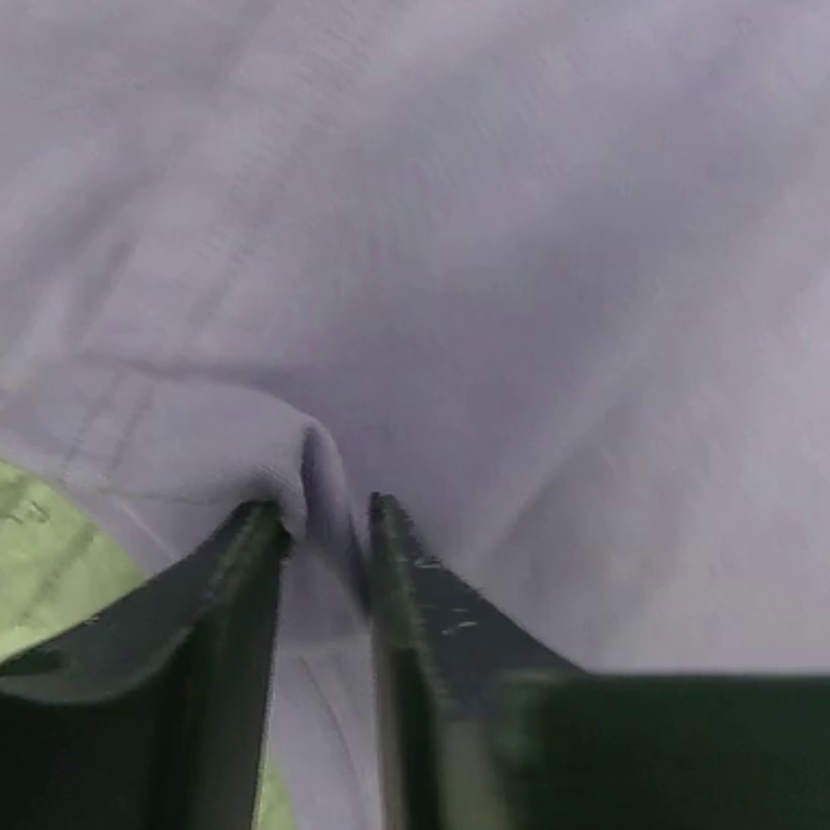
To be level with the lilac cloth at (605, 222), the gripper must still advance 5 centimeters.
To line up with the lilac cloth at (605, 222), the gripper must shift right.
